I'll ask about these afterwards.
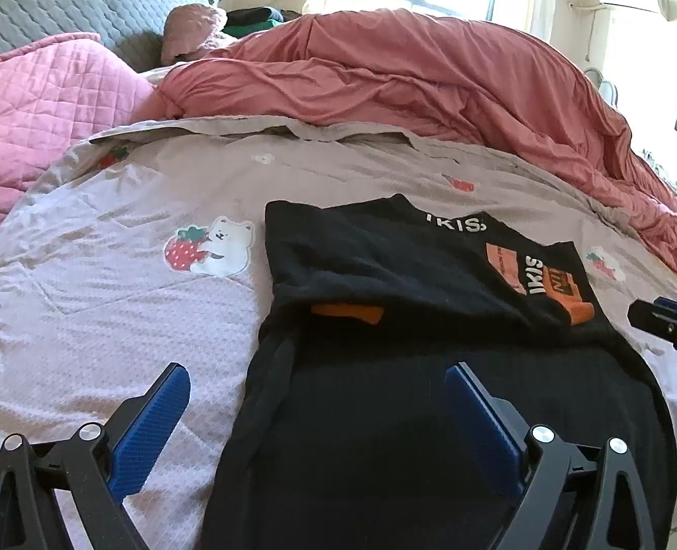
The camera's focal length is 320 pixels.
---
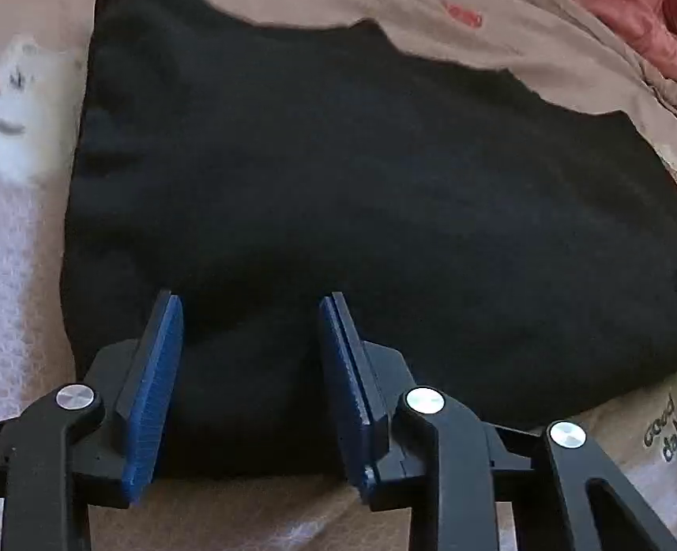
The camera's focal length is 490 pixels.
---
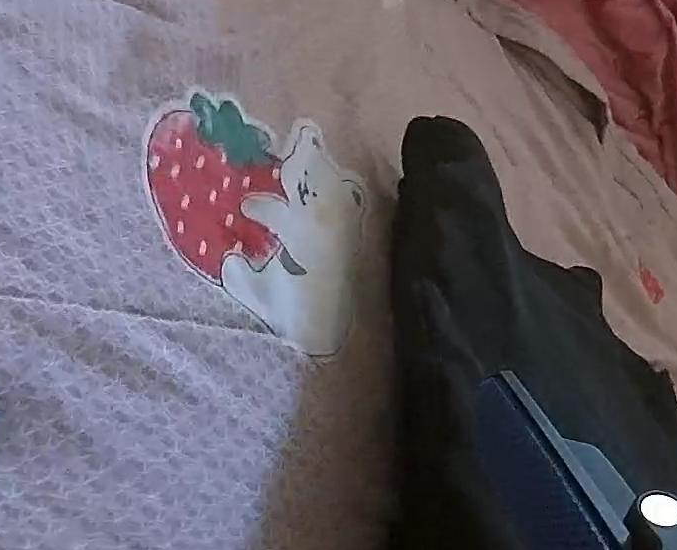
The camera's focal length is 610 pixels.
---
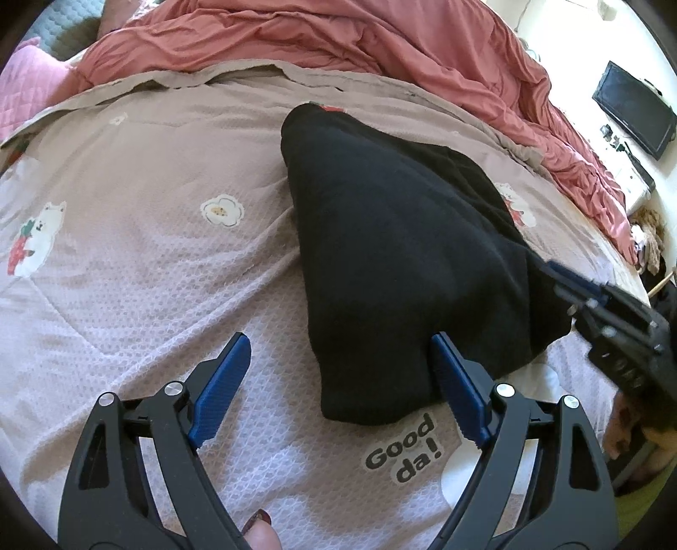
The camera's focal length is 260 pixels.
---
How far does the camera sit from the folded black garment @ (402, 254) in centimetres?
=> 11.6
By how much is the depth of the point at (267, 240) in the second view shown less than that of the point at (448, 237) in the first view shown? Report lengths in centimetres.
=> 19.6
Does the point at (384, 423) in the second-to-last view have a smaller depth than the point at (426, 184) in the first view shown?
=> Yes.
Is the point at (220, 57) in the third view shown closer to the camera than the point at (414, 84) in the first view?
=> Yes.
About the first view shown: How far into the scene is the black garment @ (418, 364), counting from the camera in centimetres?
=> 19.5
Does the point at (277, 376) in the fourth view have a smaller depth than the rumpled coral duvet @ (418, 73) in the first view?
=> Yes.
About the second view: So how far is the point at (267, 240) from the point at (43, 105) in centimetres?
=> 12.3
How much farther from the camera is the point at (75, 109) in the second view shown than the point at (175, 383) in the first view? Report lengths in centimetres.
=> 7.8
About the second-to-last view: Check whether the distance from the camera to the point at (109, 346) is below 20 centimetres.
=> Yes.
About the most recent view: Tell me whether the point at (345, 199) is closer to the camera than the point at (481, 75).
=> Yes.
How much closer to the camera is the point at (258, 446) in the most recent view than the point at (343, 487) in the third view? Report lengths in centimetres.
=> 6.6
